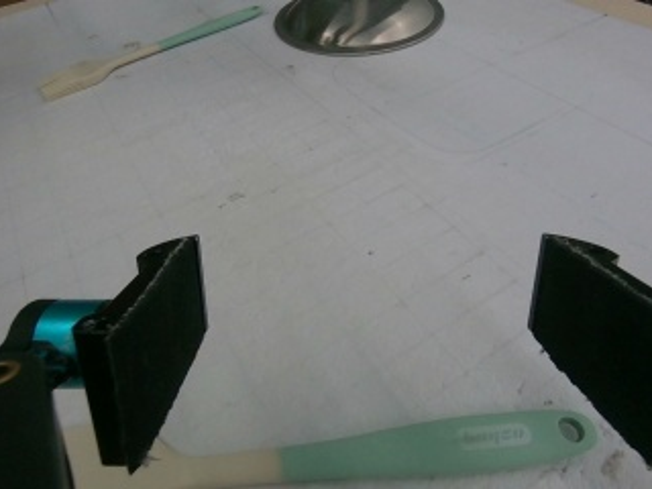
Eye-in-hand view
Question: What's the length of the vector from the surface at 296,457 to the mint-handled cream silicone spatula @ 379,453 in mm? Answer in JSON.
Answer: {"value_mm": 28}

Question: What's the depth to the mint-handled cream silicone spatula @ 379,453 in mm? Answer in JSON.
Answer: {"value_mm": 144}

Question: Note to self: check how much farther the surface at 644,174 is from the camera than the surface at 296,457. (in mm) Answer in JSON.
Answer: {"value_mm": 85}

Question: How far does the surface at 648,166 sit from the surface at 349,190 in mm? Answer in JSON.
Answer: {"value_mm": 161}

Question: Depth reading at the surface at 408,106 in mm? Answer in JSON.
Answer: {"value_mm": 291}

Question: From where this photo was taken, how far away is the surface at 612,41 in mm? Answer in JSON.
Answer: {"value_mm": 330}

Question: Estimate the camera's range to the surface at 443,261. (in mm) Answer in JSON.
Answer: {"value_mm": 204}

